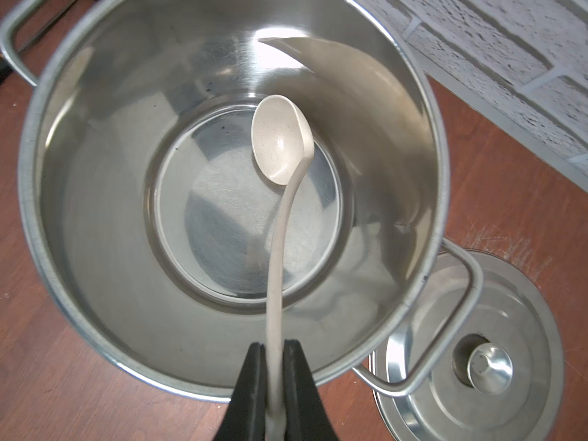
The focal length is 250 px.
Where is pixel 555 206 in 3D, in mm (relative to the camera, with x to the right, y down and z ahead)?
(372, -19, 380)

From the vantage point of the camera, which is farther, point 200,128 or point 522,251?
point 522,251

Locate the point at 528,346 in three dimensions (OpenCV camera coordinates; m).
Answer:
(0.301, 0.152, 0.342)

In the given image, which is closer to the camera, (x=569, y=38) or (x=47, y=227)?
(x=47, y=227)

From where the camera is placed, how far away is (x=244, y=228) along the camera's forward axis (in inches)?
11.97

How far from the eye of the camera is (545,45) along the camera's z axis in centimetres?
30.8

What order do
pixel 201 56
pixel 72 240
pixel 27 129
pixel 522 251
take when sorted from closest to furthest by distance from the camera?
pixel 27 129, pixel 72 240, pixel 201 56, pixel 522 251

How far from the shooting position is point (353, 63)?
0.655ft

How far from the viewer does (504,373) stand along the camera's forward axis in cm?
31.6

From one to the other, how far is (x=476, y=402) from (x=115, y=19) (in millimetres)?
505

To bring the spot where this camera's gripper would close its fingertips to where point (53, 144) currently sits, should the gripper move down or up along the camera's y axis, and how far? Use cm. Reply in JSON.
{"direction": "up", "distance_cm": 9.5}

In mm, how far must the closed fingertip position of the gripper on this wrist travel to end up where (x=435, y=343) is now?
106

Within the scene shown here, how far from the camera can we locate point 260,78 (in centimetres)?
26.1

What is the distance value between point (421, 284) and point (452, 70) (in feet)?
1.18

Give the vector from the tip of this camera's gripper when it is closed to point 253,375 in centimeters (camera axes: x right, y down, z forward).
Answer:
(-0.7, -0.5, -2.0)

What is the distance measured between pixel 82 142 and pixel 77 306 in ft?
0.37

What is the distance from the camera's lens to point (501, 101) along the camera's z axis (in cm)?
38.4

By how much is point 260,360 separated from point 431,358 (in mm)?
116

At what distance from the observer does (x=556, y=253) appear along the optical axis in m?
0.37

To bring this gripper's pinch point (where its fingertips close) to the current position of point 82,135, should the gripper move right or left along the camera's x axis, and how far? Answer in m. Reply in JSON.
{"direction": "left", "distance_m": 0.150}

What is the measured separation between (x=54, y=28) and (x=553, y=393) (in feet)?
2.56

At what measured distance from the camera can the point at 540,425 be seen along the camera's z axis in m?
0.34

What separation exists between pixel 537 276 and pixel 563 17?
0.29 meters

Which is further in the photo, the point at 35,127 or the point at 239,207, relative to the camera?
the point at 239,207

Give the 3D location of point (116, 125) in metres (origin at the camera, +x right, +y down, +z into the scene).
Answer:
(-0.155, -0.077, 0.204)

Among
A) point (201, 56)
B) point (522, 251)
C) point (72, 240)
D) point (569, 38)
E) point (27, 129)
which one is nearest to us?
point (27, 129)

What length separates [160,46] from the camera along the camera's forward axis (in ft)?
0.63
